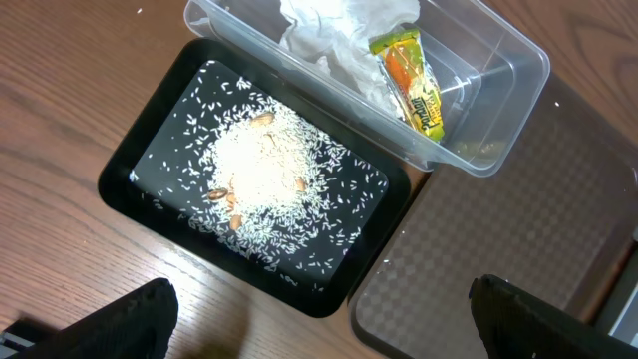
(1) how far forward must the claw go to be level with the snack wrapper near (397, 50)
A rough figure will do.
Solution: 283 mm
(2) Which way is the snack wrapper near (397, 50), left or right of the gripper jaws?
Solution: Right
(3) By how much, and which way, is the black tray near (132, 200) off to the side of the gripper? A rough figure will do.
Solution: Left by 196 mm
(4) Project the fingertip-to-black tray near (132, 200) vector onto the approach axis: how long is it? A rough figure will do.
Solution: 219 mm
